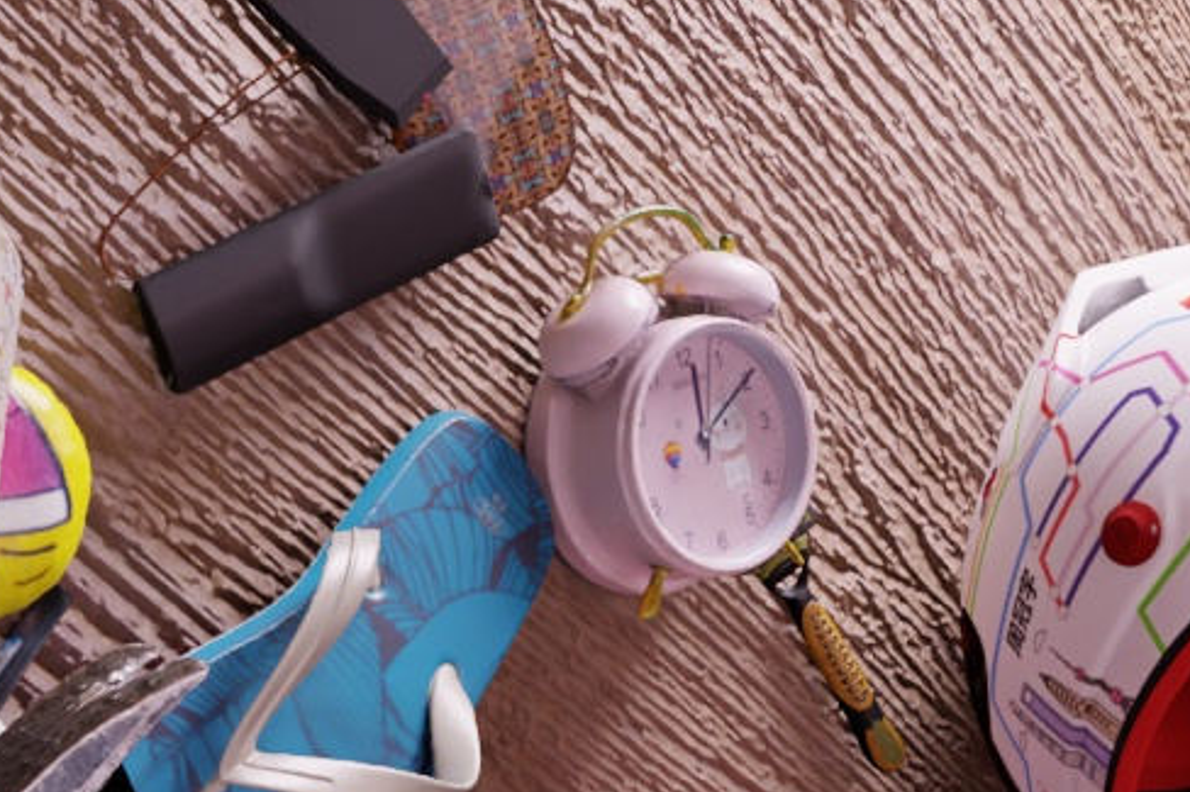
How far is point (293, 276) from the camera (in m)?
0.789
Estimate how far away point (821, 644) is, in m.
0.974
